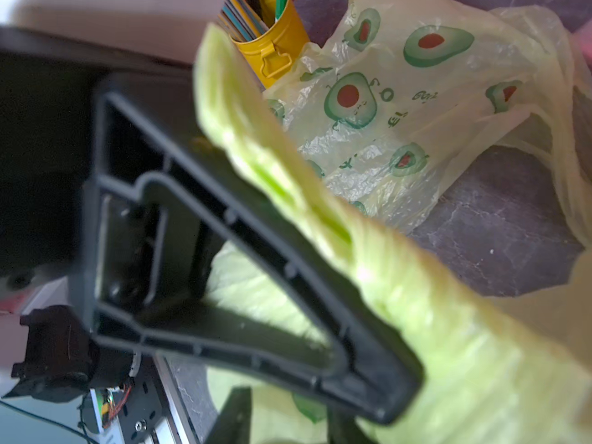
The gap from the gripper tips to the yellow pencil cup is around 15 inches.
